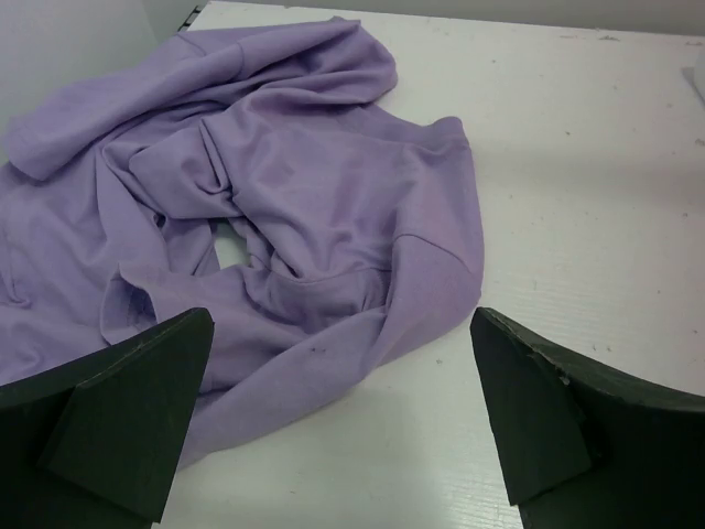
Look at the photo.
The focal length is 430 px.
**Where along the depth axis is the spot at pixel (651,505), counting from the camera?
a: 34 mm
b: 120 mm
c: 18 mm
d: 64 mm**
d

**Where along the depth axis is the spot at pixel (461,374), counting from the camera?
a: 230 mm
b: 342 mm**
a

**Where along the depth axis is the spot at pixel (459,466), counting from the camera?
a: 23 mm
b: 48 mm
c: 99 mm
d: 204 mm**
d

